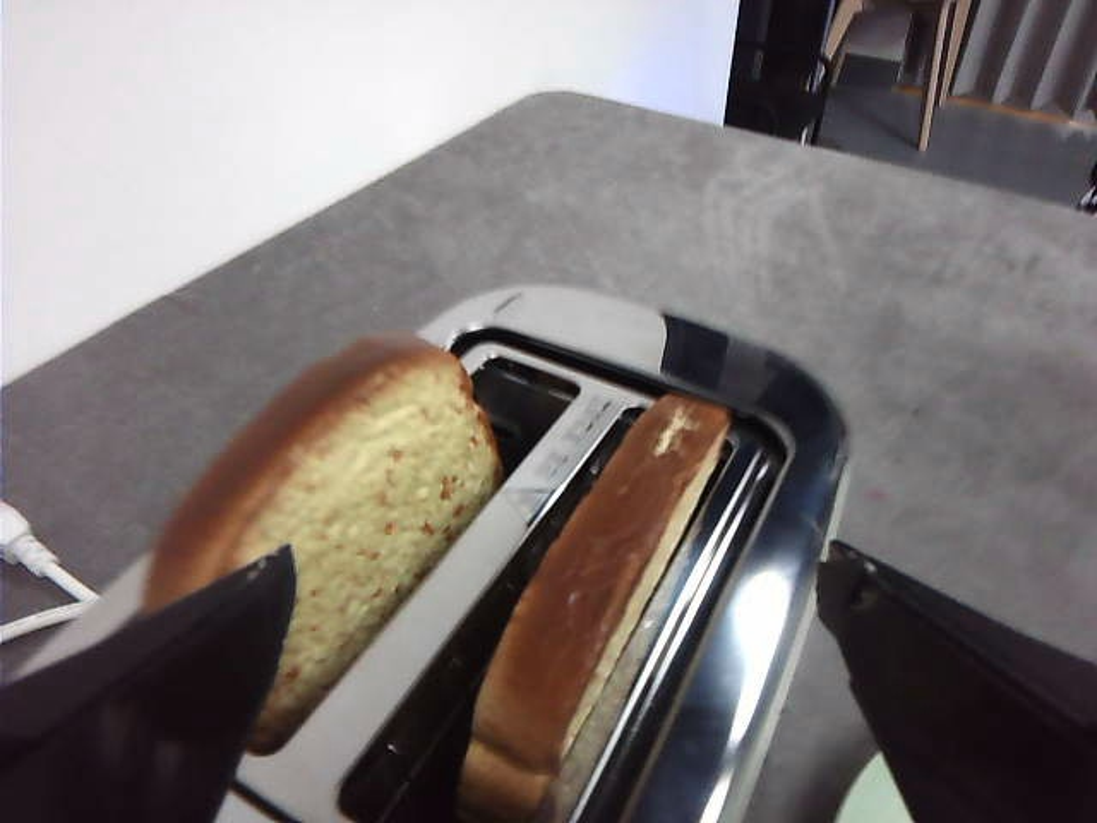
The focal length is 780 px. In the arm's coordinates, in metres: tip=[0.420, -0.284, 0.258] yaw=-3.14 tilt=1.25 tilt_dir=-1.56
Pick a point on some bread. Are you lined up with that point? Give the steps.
Bread: pixel (367, 463)
Going straight down, the gripper lands at: (565, 649)
Offset right in the image ~ -0.051 m
Offset up in the image ~ 0.061 m
Image right, in the arm's axes = (cos(yaw), sin(yaw)) = (cos(-3.14), sin(-3.14)) = (-1.000, -0.002)
Image up, in the arm's axes = (-sin(yaw), cos(yaw)) = (0.002, -1.000)
Move = offset right * image right + offset up * image up = -0.051 * (-1.000, -0.002) + 0.061 * (0.002, -1.000) = (0.051, -0.061) m
Goal = tip + move = (0.420, -0.284) + (0.051, -0.061) = (0.471, -0.345) m
Length of the move = sqrt(0.051**2 + (-0.061)**2) = 0.080 m
Lined up (within 0.02 m)? 0.080 >= 0.02, so no
